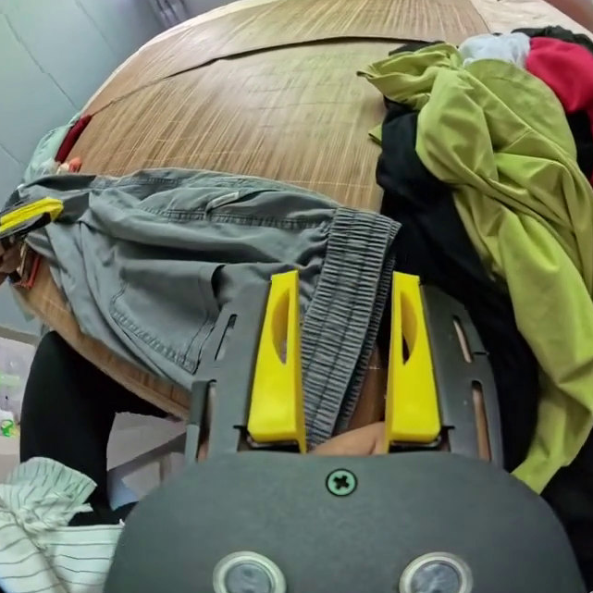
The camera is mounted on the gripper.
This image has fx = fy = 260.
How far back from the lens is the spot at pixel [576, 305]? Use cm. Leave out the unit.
9.7
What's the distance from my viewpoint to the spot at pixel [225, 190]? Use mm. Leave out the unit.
291
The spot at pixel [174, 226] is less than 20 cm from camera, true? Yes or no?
no
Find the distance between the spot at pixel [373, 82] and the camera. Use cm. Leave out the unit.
29.0
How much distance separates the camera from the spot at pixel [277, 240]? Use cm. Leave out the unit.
25.7
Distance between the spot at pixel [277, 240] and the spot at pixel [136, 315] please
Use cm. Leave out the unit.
20.6
